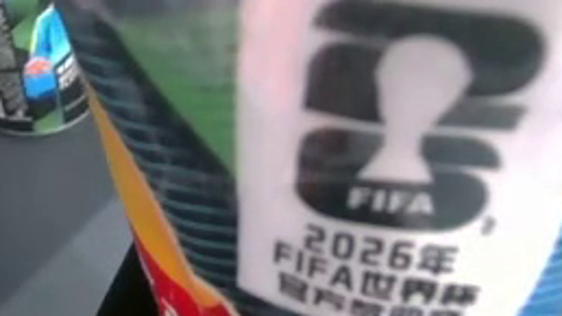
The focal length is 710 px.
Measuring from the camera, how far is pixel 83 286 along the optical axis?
31.5 centimetres

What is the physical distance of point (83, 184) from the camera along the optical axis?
352 millimetres

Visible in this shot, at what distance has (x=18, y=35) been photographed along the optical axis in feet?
0.95

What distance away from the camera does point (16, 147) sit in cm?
35.4

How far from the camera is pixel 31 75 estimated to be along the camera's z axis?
1.012 ft

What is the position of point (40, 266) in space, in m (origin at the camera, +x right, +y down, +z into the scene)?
(-0.106, 0.048, 0.314)

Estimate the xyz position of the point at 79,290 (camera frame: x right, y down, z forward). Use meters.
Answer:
(-0.088, 0.058, 0.312)

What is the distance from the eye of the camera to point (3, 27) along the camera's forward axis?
0.29m

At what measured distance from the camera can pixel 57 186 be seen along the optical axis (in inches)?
13.63

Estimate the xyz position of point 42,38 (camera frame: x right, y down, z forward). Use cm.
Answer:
(-9.7, -4.8, 29.5)

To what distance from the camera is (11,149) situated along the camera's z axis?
1.155 feet

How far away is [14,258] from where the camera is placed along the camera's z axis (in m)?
0.31
